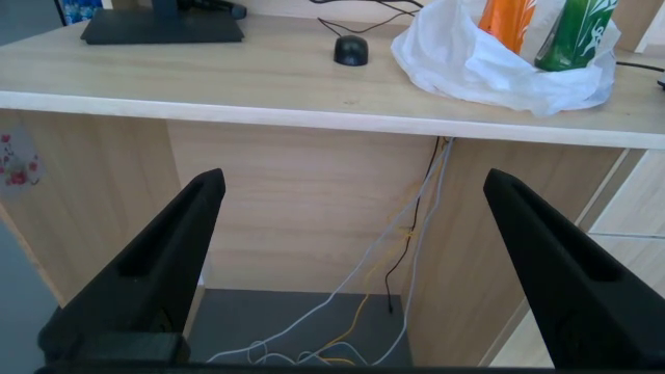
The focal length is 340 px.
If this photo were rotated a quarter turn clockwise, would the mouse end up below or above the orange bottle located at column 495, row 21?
above
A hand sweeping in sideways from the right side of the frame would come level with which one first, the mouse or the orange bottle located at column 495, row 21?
the orange bottle
